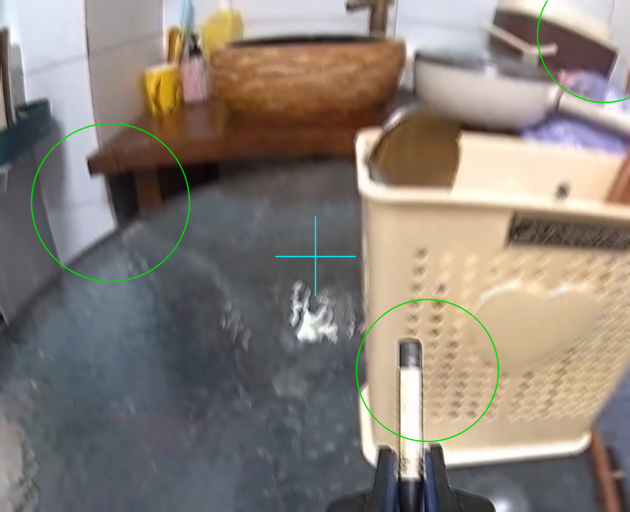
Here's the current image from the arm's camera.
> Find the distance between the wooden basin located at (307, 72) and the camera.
728 mm.
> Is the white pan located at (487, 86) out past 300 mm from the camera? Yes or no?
Yes.
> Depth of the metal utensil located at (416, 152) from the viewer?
The metal utensil located at (416, 152) sits about 183 mm away.
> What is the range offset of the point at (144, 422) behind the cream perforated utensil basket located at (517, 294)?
Close to 104 mm.
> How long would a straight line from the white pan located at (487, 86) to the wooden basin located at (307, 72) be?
I'd say 300 mm.
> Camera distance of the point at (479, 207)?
Its depth is about 140 mm.
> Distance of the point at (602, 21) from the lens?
Roughly 985 mm.
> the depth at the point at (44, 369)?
Its depth is about 306 mm.
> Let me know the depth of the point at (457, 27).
Roughly 1048 mm from the viewpoint.
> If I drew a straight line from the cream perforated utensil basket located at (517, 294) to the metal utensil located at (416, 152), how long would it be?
Around 71 mm, point to point.
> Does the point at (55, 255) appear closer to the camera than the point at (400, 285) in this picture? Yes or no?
No.
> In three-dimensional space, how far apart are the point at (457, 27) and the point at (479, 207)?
Roughly 1117 mm in a straight line.
